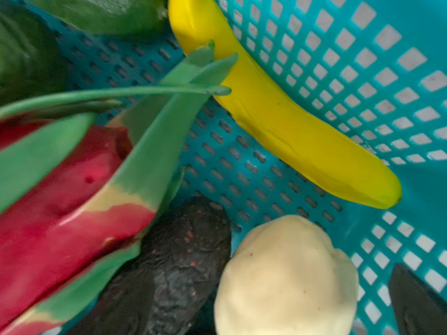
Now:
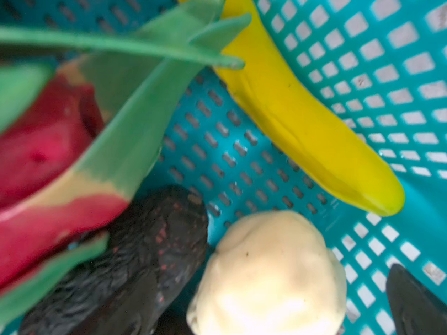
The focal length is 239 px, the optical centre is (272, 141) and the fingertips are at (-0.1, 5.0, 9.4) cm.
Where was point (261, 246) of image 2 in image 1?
[263, 245]
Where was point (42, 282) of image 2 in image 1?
[95, 278]
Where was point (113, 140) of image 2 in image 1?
[137, 161]
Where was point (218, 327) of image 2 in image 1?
[230, 324]
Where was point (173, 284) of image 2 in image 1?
[203, 279]
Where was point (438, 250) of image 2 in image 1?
out of view
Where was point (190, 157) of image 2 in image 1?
[210, 180]
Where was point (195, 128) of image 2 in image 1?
[212, 155]
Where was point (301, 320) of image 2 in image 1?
[302, 311]
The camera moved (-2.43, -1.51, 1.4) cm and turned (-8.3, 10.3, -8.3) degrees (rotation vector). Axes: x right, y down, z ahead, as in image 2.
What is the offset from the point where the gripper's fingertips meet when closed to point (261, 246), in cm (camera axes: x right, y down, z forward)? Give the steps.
Match in image 1: (263, 245)
Lens distortion: small
Without the rotation = (263, 245) rotated by (8.3, -10.3, 8.3) degrees = (209, 203)
Parallax in x = 209 - 261 = -52 px
Pixels from centre = 209 - 272 = -63 px
Depth = (focal length · move right - pixels from centre · move ahead) / parallax = (239 · (-2.43) - (-63) · 1.4) / (-52) = (-580.77 - (-88.2)) / (-52) = -492.57 / (-52) = 9.5 cm
Right of the camera ≈ -0.4 cm
Down from the camera ≈ 3.9 cm
From the fingertips = (right, down, depth) - fingertips = (-0.4, 3.9, 9.5) - (-0.1, 5.0, 9.4) = (-0.3, -1.1, 0.1) cm
Is that point where the fingertips would close? maybe
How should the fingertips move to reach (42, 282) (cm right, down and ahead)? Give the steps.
Match in image 1: (95, 278)
Lens distortion: small
Without the rotation = (95, 278) rotated by (8.3, -10.3, 8.3) degrees = (15, 222)
Parallax in y = 222 - 282 = -60 px
Pixels from centre = 222 - 141 = 81 px
Depth = (focal length · move down - pixels from centre · move ahead) / parallax = (239 · (-1.51) - 81 · 1.4) / (-60) = (-360.89 - 113.4) / (-60) = -474.29 / (-60) = 7.9 cm
Right of the camera ≈ -7.6 cm
Down from the camera ≈ 4.4 cm
From the fingertips = (right, down, depth) - fingertips = (-7.6, 4.4, 7.9) - (-0.1, 5.0, 9.4) = (-7.5, -0.6, -1.5) cm
Is that point where the fingertips would close? no
